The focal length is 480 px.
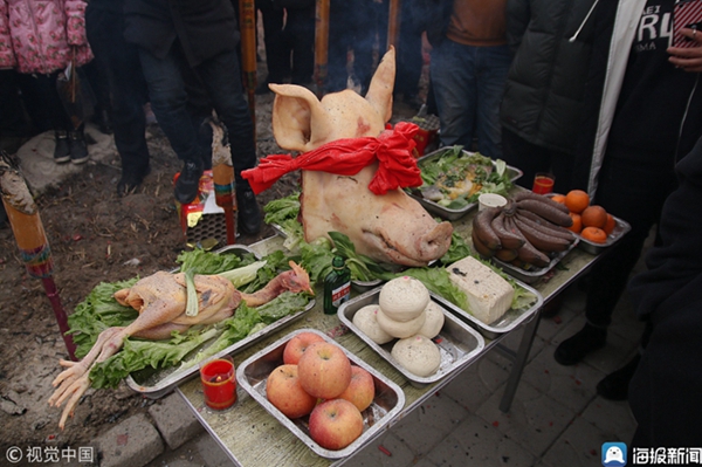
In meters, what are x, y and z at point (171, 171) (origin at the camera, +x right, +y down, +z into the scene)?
(-2.06, -0.71, 5.48)

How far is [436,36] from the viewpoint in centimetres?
489

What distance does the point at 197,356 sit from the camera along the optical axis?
2.11 meters

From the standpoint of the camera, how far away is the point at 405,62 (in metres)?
7.62

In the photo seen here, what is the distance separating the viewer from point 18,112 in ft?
18.1

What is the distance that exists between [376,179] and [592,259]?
1510mm

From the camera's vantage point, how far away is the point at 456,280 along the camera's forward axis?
252 cm

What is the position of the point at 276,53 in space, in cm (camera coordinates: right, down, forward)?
(-110, -268, 709)

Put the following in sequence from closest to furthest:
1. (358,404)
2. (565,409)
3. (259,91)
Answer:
(358,404)
(565,409)
(259,91)

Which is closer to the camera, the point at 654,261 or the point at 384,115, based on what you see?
the point at 654,261

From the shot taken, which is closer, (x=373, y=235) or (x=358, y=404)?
(x=358, y=404)

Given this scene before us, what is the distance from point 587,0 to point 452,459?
3.22 metres

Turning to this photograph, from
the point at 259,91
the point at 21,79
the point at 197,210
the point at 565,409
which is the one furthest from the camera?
the point at 259,91

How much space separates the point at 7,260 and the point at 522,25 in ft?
15.7

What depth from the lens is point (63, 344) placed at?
3393 mm

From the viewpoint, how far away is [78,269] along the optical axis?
13.3 feet

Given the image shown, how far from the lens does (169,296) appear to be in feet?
7.03

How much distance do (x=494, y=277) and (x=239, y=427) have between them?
4.79 feet

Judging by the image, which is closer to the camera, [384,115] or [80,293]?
[384,115]

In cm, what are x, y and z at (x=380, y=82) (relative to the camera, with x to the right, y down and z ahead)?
(18, -91, 289)

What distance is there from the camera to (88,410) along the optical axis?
300 centimetres

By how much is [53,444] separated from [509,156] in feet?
13.0

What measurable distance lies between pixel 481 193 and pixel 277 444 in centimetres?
235
